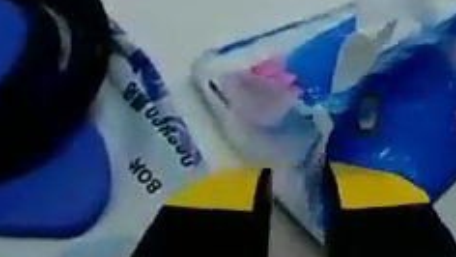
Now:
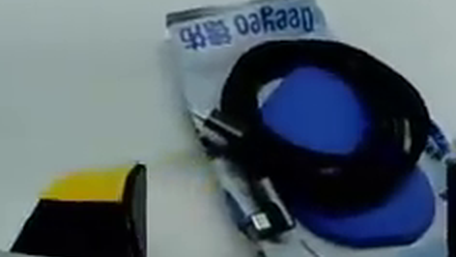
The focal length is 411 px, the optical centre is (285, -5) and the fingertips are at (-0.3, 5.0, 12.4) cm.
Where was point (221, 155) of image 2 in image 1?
out of view
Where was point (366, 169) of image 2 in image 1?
[5, 120]
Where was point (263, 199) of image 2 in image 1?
out of view
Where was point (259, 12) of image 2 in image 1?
out of view
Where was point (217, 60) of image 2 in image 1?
out of view
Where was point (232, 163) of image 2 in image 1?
out of view
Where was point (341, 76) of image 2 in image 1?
[17, 0]
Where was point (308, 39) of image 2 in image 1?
out of view
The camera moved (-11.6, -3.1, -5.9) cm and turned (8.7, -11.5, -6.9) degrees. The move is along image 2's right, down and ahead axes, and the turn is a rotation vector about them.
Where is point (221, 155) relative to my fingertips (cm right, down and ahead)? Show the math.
Match in image 1: out of view, so can't triangulate
Estimated depth ≈ 16.7 cm
Right of the camera ≈ -2.8 cm
Down from the camera ≈ 6.9 cm
From the fingertips = (right, down, depth) − fingertips = (-2.8, 6.9, 16.7) − (-0.3, 5.0, 12.4) = (-2.5, 1.9, 4.3) cm
Between the fingers? no
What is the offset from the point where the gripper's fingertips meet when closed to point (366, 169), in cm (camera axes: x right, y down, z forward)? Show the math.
Match in image 1: (5, 120)
Lens distortion: too large to triangulate
Estimated depth ≈ 17.4 cm
Right of the camera ≈ 3.7 cm
Down from the camera ≈ 8.0 cm
From the fingertips = (right, down, depth) − fingertips = (3.7, 8.0, 17.4) − (-0.3, 5.0, 12.4) = (4.0, 3.0, 5.0) cm
Between the fingers? no
